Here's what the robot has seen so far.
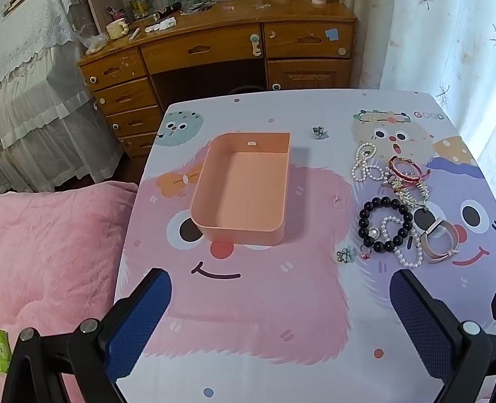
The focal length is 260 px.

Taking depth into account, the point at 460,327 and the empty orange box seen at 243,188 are 372 mm apart.
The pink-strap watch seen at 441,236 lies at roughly 311 mm from the camera.
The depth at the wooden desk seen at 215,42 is 838 mm.
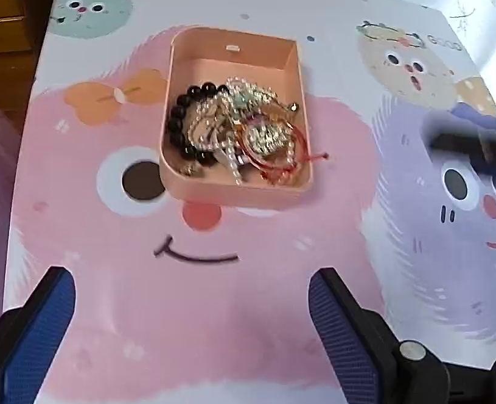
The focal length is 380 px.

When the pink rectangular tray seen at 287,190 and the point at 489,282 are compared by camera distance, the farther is the point at 489,282.
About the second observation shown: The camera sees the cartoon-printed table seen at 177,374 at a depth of 268 mm.
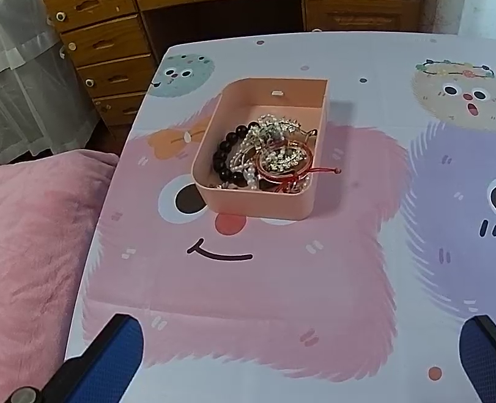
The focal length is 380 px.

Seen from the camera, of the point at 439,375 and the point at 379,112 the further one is the point at 379,112.
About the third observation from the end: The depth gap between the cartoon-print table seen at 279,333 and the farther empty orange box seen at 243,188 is 128 mm.
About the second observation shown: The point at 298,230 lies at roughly 340 mm from the camera.
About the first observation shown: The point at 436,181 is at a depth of 364 mm.
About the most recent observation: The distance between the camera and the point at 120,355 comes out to 96 mm.
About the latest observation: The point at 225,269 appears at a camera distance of 371 mm.
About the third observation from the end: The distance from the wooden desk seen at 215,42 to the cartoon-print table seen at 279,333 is 949 mm.
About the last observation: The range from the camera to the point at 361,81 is 499 mm.
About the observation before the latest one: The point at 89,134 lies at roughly 330 mm from the camera.
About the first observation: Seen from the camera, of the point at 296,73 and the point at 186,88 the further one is the point at 186,88.
